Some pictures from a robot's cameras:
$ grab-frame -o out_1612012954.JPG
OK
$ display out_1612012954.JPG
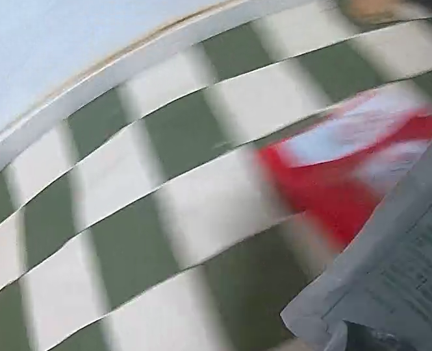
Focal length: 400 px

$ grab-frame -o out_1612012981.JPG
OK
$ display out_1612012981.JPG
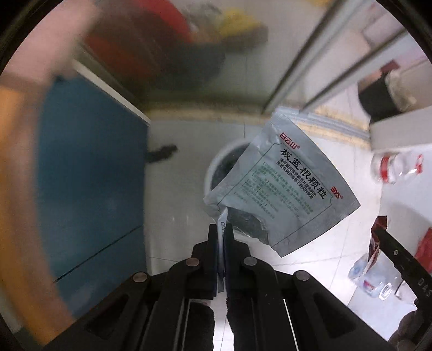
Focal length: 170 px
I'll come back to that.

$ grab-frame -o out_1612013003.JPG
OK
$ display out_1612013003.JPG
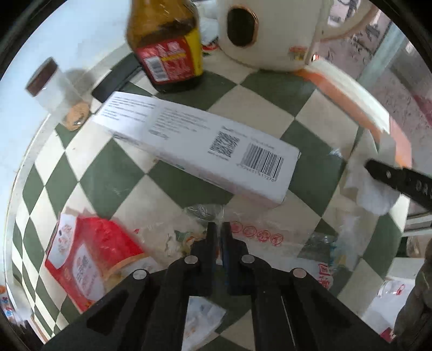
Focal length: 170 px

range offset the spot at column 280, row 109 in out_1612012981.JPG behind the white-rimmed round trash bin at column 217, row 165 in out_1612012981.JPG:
24.2 cm
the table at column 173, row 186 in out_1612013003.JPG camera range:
14.8 cm
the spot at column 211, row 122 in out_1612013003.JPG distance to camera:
12.9 cm
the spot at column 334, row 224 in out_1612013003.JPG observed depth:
12.6 cm
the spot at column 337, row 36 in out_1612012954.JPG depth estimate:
37.2 cm
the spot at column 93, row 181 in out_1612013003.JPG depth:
15.6 cm
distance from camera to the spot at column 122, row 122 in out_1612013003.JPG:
13.8 cm
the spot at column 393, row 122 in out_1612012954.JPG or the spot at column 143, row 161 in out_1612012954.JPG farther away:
the spot at column 143, row 161 in out_1612012954.JPG
